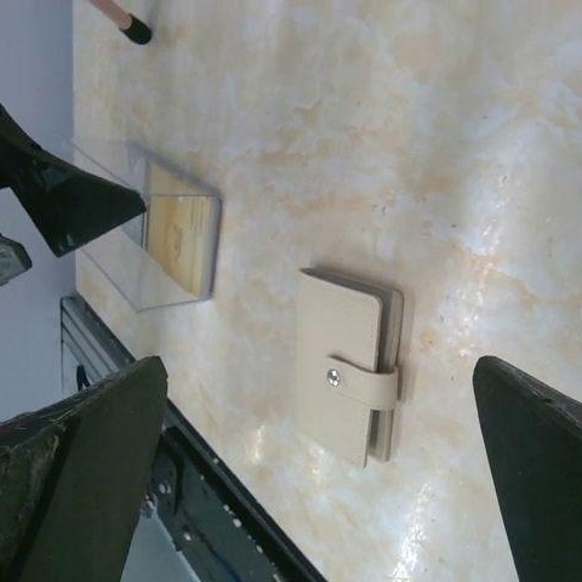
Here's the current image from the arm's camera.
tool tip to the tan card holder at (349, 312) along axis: 10.1 centimetres
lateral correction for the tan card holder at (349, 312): 1.3 centimetres to the right
